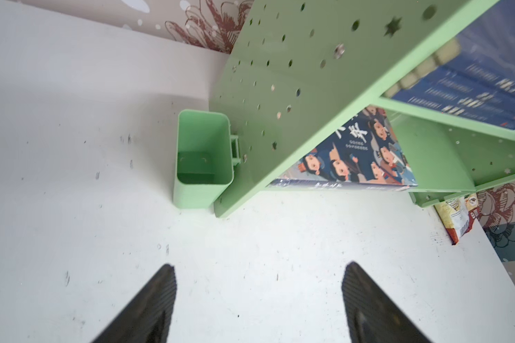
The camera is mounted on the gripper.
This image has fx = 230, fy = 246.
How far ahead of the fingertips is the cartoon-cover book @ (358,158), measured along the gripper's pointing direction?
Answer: around 19.3 cm
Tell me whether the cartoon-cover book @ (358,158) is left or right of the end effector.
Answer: right
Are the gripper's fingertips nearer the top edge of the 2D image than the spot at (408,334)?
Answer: yes
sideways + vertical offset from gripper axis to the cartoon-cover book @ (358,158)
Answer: 13.0 cm right; 6.6 cm down
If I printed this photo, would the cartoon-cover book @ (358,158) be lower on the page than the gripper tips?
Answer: no
